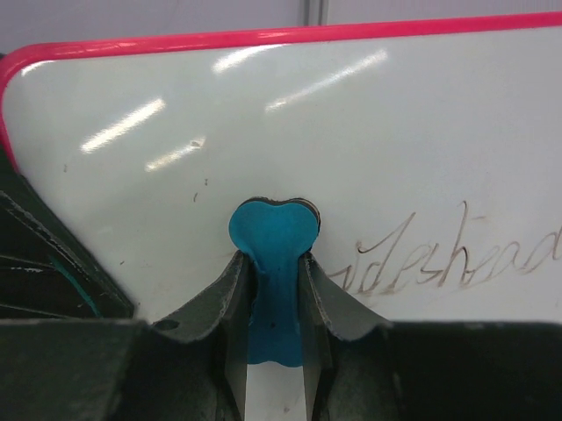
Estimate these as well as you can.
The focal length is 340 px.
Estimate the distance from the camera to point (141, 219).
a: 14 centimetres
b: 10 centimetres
a
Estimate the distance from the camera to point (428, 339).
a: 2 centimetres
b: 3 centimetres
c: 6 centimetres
b
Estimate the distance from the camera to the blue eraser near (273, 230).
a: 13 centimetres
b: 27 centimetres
a
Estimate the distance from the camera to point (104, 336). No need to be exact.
3 centimetres
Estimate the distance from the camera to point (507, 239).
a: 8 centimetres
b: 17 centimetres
b
